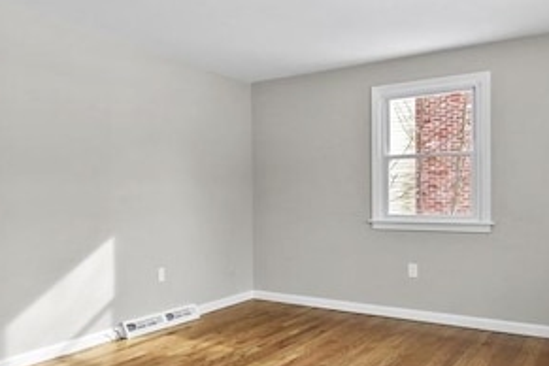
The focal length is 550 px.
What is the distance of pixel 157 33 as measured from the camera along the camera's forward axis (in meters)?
4.11

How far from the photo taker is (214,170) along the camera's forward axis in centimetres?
536

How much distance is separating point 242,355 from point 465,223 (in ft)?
7.32

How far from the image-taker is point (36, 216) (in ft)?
11.5

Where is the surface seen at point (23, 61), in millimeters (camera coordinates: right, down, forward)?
(-1667, -807, 3442)

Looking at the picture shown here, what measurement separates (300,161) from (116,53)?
86.7 inches

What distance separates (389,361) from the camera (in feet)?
12.3

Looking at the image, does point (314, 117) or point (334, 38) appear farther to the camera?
point (314, 117)

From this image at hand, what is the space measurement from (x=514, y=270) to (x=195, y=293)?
2665 millimetres

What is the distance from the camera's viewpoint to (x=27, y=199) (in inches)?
135

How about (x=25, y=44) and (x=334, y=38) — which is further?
(x=334, y=38)

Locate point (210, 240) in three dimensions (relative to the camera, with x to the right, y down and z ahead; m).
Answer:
(-0.65, 0.56, 5.28)

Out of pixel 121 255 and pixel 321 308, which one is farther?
pixel 321 308

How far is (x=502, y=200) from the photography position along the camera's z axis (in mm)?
4716

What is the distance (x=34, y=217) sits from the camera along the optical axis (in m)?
3.48

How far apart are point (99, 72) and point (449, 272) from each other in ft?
10.9

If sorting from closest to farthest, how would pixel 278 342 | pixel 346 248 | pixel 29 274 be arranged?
1. pixel 29 274
2. pixel 278 342
3. pixel 346 248

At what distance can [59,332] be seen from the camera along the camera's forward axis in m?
3.62

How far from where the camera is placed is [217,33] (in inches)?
165

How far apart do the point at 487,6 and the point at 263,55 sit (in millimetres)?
1773

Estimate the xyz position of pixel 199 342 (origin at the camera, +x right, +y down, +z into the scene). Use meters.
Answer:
(-0.59, 1.22, 4.10)

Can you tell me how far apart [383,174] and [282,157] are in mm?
1081

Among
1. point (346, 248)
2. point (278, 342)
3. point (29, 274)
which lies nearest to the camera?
point (29, 274)
